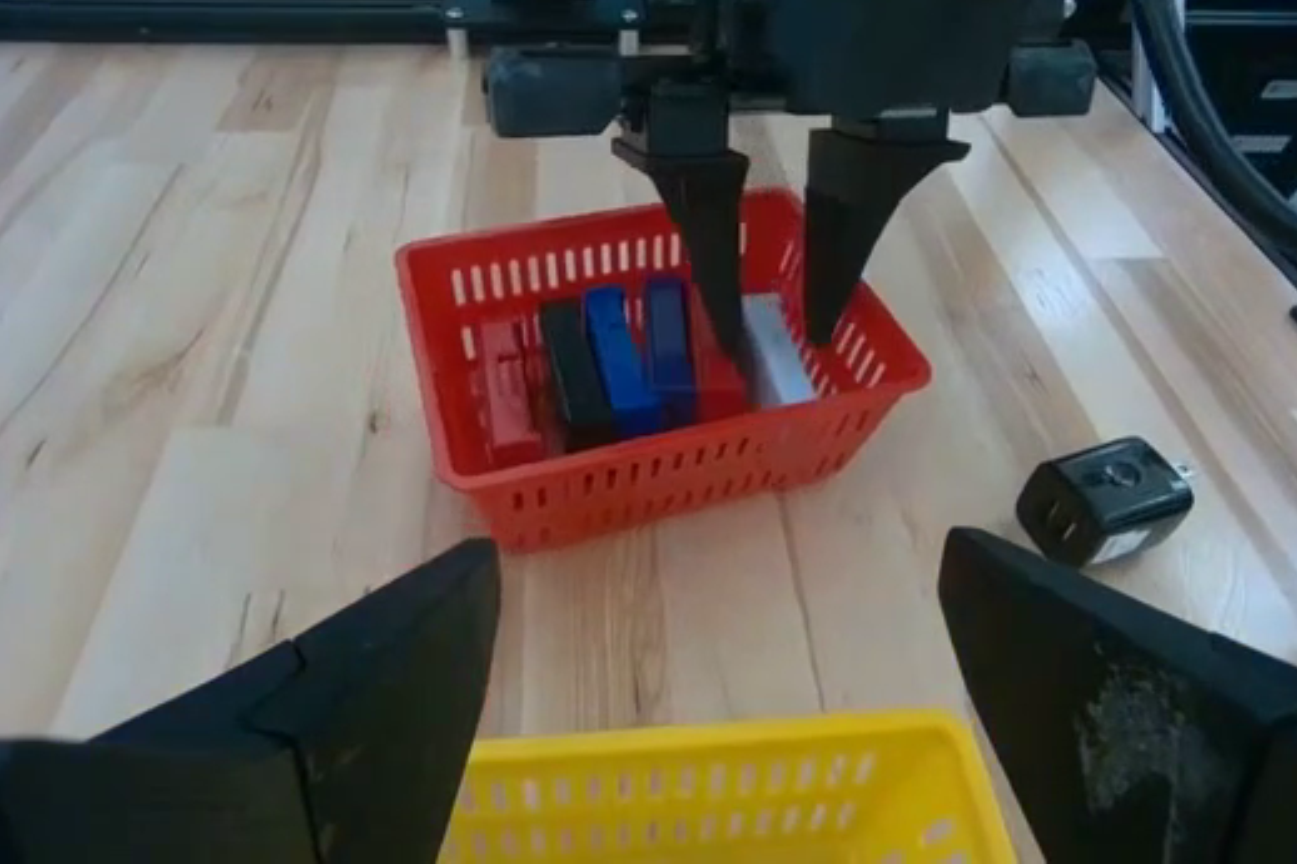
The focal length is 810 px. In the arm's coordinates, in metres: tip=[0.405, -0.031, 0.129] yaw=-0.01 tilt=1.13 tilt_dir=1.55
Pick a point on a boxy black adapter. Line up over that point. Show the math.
Boxy black adapter: at (1105, 502)
Spot straight below the gripper: (687, 842)
Offset right in the picture ≈ 0.133 m
Offset up in the picture ≈ 0.097 m
Picture right, in the arm's axes = (cos(yaw), sin(yaw)) = (cos(-0.01), sin(-0.01)) = (1.000, -0.010)
Picture up, in the arm's axes = (-sin(yaw), cos(yaw)) = (0.010, 1.000)
Move = offset right × picture right + offset up × picture up = 0.133 × (1.000, -0.010) + 0.097 × (0.010, 1.000) = (0.134, 0.096) m
New position = tip + move = (0.405, -0.031) + (0.134, 0.096) = (0.539, 0.065) m
Length of the move = √(0.134² + 0.096²) = 0.165 m
Lined up to begin with (within 0.02 m)? 0.165 ≥ 0.02, so no
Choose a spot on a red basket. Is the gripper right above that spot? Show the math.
Red basket: at (481, 276)
Spot straight below the gripper: (687, 842)
Offset right in the picture ≈ -0.072 m
Offset up in the picture ≈ 0.179 m
Picture right, in the arm's axes = (cos(yaw), sin(yaw)) = (cos(-0.01), sin(-0.01)) = (1.000, -0.010)
Picture up, in the arm's axes = (-sin(yaw), cos(yaw)) = (0.010, 1.000)
Move = offset right × picture right + offset up × picture up = -0.072 × (1.000, -0.010) + 0.179 × (0.010, 1.000) = (-0.070, 0.180) m
New position = tip + move = (0.405, -0.031) + (-0.070, 0.180) = (0.335, 0.149) m
Length of the move = √((-0.070)² + 0.180²) = 0.193 m
Lined up (within 0.02 m)? 0.193 ≥ 0.02, so no
